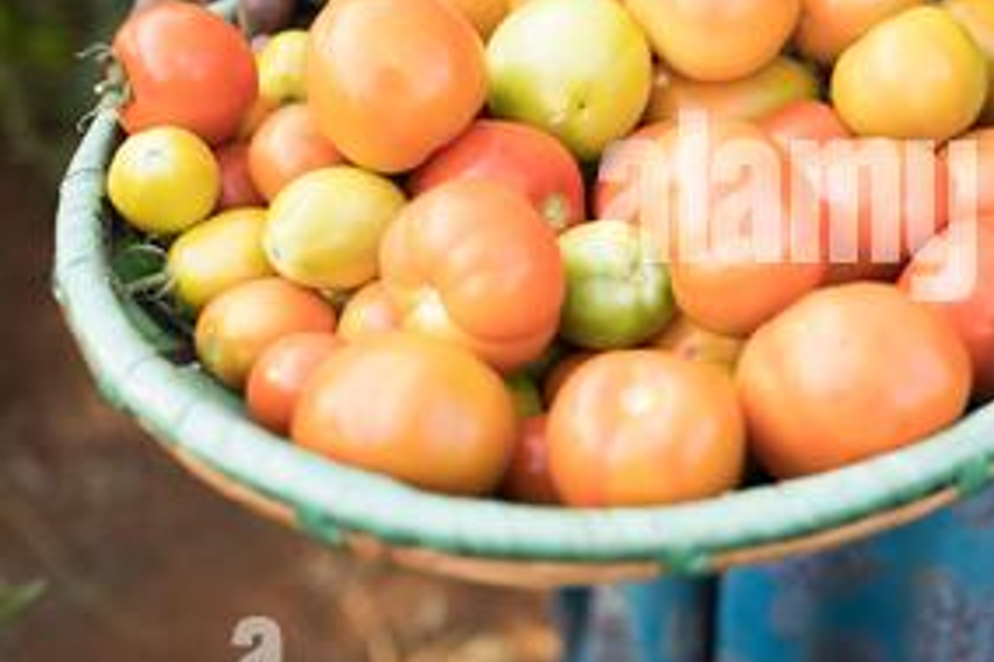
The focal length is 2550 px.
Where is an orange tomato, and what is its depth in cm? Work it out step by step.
Pixel: (848, 380)
Opposite edges: (747, 411), (960, 345)
Size in the image = sqrt((960 - 747)^2 + (411 - 345)^2) = 223 px
Real size ≈ 7.4 cm
Distance = focal length * real size / size in the image = 2550 * 7.4 / 223 = 84.6 cm
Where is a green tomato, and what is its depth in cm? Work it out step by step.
Pixel: (572, 71)
Opposite edges: (495, 33), (642, 106)
Size in the image = sqrt((642 - 495)^2 + (106 - 33)^2) = 164 px
Real size ≈ 6.0 cm
Distance = focal length * real size / size in the image = 2550 * 6.0 / 164 = 93.3 cm
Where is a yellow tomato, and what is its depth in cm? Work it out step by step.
Pixel: (733, 92)
Opposite edges: (645, 110), (817, 85)
Size in the image = sqrt((817 - 645)^2 + (110 - 85)^2) = 174 px
Real size ≈ 6.6 cm
Distance = focal length * real size / size in the image = 2550 * 6.6 / 174 = 96.7 cm
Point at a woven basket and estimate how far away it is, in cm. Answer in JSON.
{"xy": [561, 534], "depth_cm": 78.3}
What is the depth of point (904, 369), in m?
0.841
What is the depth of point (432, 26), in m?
0.899
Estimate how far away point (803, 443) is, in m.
0.849
